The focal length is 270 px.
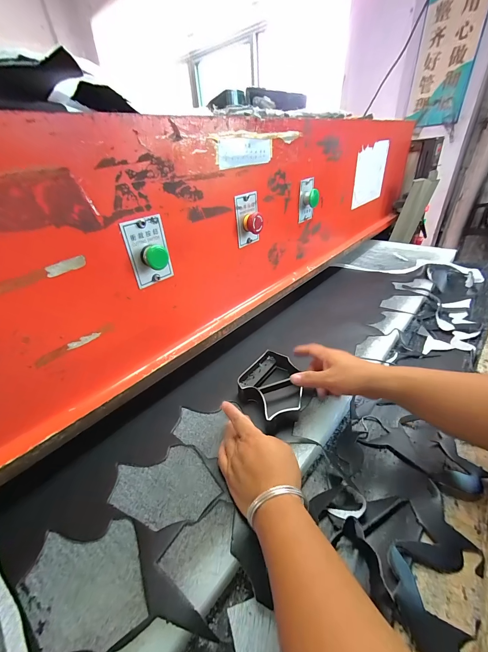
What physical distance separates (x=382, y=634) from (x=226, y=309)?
1.502 feet

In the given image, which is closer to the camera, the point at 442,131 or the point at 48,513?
the point at 48,513

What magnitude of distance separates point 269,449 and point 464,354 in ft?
1.568

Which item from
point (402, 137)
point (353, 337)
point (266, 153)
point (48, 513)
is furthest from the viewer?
point (402, 137)

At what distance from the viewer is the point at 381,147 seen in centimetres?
88.1

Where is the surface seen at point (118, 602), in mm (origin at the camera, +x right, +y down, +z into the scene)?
(-121, 267, 255)

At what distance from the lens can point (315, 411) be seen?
1.395 feet

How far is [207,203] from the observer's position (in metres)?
0.434

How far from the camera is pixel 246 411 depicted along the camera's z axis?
42.9 cm

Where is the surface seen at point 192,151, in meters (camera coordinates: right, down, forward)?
(-0.073, -0.246, 0.390)

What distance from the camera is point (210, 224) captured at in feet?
1.492

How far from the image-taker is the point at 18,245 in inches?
10.89

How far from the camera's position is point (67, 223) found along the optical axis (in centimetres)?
30.3

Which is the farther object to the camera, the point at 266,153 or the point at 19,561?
the point at 266,153

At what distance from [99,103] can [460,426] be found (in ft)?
1.970

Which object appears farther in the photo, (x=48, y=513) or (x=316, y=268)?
(x=316, y=268)

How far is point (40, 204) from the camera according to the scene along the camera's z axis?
280 mm

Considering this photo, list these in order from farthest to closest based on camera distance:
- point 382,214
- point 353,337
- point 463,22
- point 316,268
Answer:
1. point 463,22
2. point 382,214
3. point 316,268
4. point 353,337

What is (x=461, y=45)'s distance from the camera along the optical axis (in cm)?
142.3

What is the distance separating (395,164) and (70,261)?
1161 millimetres

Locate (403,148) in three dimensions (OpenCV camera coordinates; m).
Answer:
(0.574, -0.637, 0.989)

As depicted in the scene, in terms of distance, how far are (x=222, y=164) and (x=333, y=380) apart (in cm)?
37.0

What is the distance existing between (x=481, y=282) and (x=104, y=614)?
1056 millimetres
